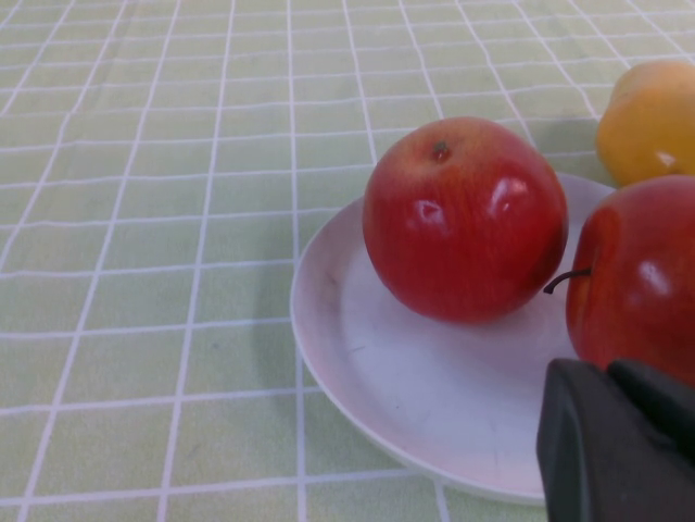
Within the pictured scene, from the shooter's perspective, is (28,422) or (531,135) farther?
(531,135)

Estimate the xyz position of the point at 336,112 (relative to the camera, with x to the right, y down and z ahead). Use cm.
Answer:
(-0.5, -10.3, 43.0)

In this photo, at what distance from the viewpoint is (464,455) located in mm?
234

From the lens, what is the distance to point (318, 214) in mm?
348

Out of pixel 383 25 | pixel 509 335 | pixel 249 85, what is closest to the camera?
pixel 509 335

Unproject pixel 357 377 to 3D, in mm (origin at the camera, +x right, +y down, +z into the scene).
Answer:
(6, 43, 261)

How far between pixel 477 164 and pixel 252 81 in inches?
10.97

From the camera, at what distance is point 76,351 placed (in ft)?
0.925

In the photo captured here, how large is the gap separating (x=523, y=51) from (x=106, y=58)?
312 millimetres

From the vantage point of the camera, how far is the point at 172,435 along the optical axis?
249mm

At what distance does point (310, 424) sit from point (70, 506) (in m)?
0.088

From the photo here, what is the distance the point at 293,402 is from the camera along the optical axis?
0.846 ft

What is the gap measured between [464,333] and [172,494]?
131mm

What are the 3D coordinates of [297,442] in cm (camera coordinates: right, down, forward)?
(-1.7, 6.4, 24.5)

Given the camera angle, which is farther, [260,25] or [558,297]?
[260,25]

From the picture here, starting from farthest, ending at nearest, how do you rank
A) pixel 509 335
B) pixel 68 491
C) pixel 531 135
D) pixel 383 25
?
pixel 383 25, pixel 531 135, pixel 509 335, pixel 68 491

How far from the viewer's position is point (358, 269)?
31.0 cm

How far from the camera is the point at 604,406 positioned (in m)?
0.093

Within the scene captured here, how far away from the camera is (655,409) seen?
92 millimetres

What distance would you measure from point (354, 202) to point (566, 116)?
175 mm

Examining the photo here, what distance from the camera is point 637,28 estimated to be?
50.9cm

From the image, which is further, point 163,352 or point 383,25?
point 383,25

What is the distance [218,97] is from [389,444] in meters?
0.307
